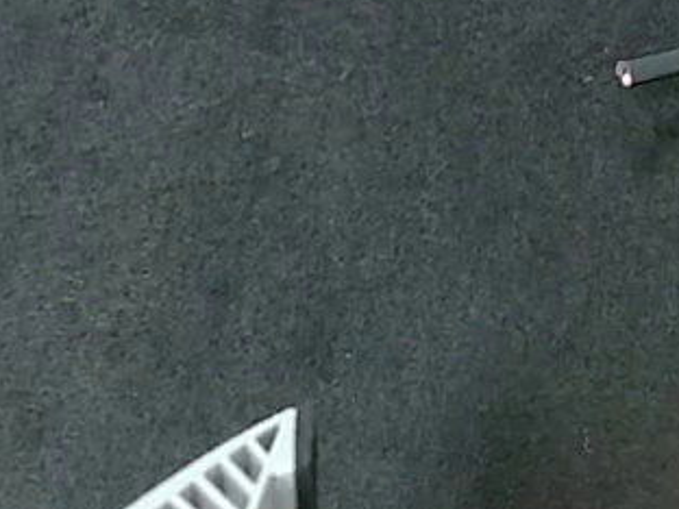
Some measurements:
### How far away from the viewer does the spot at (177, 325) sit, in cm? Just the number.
17.5

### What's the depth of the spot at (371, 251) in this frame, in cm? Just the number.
17.9

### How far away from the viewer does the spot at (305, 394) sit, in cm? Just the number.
17.0

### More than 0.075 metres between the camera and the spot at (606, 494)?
Yes.

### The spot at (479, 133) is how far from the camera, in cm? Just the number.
18.5

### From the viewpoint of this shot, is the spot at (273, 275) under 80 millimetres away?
No.

